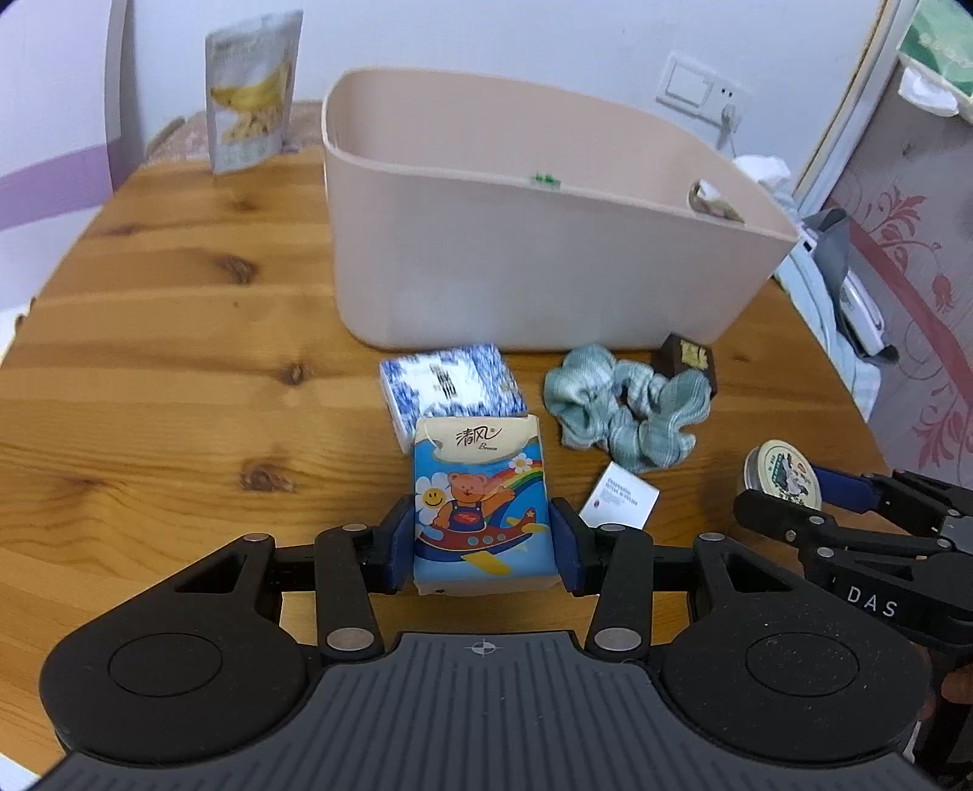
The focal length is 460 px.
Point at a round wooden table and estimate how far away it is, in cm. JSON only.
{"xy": [152, 389], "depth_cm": 20.6}
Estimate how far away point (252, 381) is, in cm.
22.4
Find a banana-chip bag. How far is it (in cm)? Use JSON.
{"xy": [253, 90], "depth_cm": 30.7}
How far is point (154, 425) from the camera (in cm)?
19.4
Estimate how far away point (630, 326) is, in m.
0.261
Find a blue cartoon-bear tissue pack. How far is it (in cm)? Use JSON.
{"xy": [480, 504], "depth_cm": 14.0}
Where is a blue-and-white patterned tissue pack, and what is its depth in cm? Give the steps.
Position in the image: (450, 384)
Edges: (388, 408), (509, 370)
Size in pixels = √((509 - 388)² + (408 - 370)²) = 127 px
Physical size ≈ 6.5 cm
Distance from the camera = focal length · physical size / size in pixels = 460 · 6.5 / 127 = 23.5 cm
